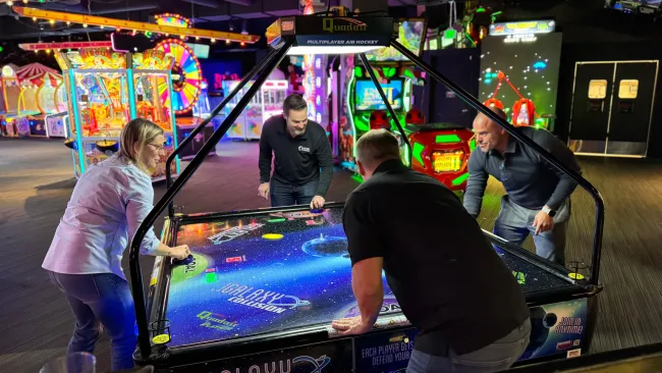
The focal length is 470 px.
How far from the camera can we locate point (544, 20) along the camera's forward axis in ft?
30.9

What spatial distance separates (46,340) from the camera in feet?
9.61

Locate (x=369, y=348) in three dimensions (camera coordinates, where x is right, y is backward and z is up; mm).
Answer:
(138, -1691, -583)

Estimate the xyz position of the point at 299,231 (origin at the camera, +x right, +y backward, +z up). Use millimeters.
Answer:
(-190, -2867, -278)

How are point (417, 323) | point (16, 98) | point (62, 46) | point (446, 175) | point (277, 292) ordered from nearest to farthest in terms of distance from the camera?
point (417, 323), point (277, 292), point (446, 175), point (62, 46), point (16, 98)

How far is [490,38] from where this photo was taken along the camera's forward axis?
394 inches

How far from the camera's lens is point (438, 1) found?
7297mm

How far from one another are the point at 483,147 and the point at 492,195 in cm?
437

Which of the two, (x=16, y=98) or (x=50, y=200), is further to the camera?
(x=16, y=98)

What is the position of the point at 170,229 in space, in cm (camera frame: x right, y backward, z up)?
(-98, -287, -27)

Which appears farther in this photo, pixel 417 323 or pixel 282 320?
pixel 282 320

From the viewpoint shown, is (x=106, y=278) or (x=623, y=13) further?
(x=623, y=13)

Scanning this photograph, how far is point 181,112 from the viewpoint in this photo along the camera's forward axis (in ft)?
34.1

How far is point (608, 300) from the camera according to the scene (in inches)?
134

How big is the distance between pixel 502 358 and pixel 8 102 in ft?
62.3

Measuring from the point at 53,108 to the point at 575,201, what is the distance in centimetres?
1568

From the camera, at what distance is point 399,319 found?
5.58ft

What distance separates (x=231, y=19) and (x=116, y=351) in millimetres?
12626

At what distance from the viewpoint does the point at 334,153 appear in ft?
29.9

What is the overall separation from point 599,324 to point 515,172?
119cm

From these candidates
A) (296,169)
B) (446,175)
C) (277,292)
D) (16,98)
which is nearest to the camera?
(277,292)

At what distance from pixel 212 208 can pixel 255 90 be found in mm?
4442

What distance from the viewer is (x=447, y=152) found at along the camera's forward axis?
614cm
